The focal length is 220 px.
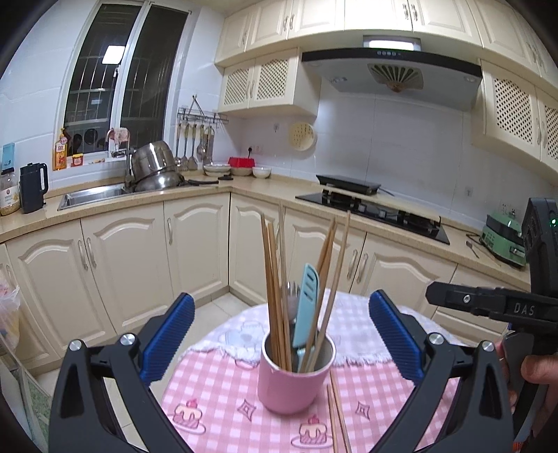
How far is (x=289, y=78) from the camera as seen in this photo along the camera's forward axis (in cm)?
108.8

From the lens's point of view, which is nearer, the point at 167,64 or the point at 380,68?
the point at 380,68

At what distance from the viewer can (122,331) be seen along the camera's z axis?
83.8cm

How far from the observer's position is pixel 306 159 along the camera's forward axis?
1512mm

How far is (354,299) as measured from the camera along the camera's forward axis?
453mm

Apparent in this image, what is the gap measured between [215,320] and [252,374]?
1.087 metres

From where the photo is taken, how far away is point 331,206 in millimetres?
964

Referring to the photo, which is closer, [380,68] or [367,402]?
[367,402]

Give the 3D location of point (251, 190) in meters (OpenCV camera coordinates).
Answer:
(-0.163, -0.233, 1.148)

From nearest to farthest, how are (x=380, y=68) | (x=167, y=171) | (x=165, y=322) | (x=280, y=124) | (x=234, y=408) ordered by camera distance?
(x=165, y=322) → (x=234, y=408) → (x=380, y=68) → (x=167, y=171) → (x=280, y=124)

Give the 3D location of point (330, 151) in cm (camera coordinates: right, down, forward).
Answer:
(33.9, -56.8, 138.9)

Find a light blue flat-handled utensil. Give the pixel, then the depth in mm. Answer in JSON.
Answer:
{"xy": [307, 306], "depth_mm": 231}

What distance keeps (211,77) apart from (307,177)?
116.5 cm

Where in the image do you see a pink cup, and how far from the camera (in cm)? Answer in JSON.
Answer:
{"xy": [296, 376], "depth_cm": 16.7}

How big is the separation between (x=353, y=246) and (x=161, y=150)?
1.156 meters

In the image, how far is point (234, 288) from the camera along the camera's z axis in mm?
1449

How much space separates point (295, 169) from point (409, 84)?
104.4 cm

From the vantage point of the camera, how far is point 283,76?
3.633 feet

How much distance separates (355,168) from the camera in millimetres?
1315
